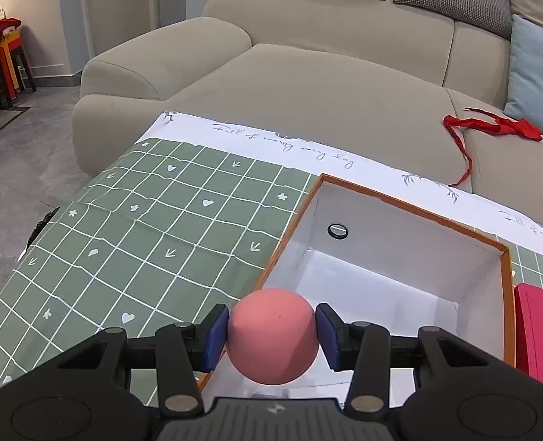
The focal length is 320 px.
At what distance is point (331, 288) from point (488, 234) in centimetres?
29.8

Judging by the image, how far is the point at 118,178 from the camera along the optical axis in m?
0.458

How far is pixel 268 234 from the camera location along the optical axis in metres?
0.394

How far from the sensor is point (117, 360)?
74 millimetres

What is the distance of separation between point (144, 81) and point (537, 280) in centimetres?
90.8

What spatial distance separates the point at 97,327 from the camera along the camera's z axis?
11.40 inches

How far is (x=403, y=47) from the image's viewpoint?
3.030ft

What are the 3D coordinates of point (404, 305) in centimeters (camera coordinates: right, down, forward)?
(15.0, 9.4, 32.8)

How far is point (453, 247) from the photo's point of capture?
0.283 m

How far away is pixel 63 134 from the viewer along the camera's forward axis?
1380mm

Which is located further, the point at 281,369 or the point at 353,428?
the point at 281,369

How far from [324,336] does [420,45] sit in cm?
114.0

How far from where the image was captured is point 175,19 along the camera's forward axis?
2213 millimetres

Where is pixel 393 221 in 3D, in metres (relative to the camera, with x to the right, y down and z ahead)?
(0.121, 0.001, 0.302)

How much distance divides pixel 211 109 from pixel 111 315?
48.1 centimetres

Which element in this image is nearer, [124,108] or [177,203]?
[177,203]

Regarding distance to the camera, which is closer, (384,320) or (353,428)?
(353,428)
